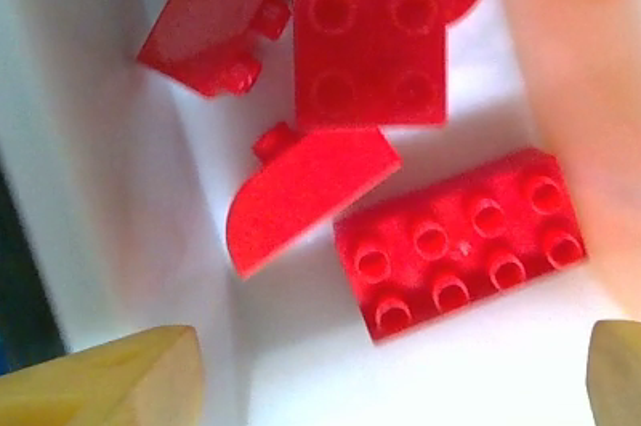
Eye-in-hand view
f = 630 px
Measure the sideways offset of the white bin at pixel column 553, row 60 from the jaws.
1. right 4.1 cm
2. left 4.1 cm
1

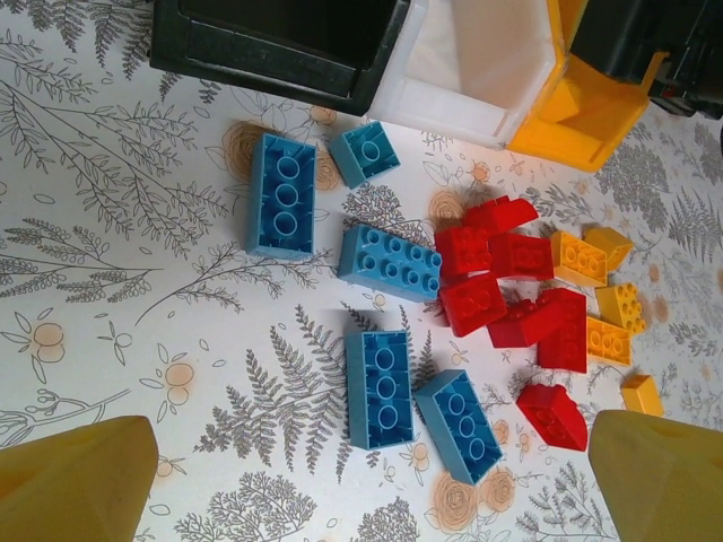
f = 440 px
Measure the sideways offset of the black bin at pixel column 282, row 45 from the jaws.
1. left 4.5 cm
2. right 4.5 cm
1

